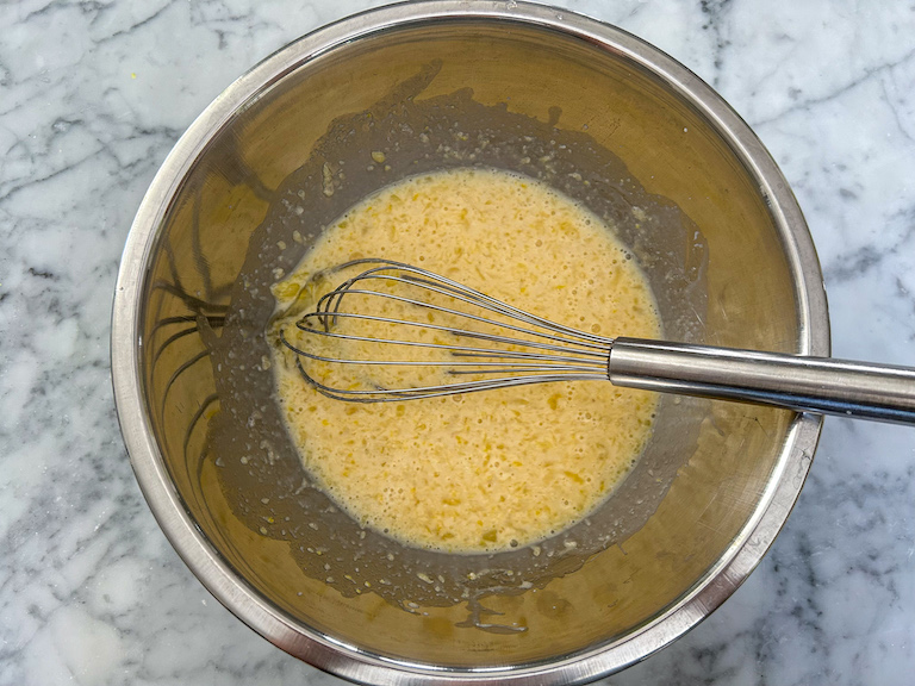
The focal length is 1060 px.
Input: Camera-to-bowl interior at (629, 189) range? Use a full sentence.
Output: The bowl interior at (629, 189) lies at roughly 17.0 inches from the camera.
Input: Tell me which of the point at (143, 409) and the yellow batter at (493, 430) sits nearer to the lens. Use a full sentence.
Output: In this photo, of the point at (143, 409) and the yellow batter at (493, 430), the one closer to the camera is the point at (143, 409).
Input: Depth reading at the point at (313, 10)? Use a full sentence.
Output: As far as I can tell, the point at (313, 10) is 17.7 inches from the camera.
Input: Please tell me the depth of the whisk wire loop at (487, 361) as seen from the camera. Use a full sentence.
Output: As far as I can tell, the whisk wire loop at (487, 361) is 17.2 inches from the camera.
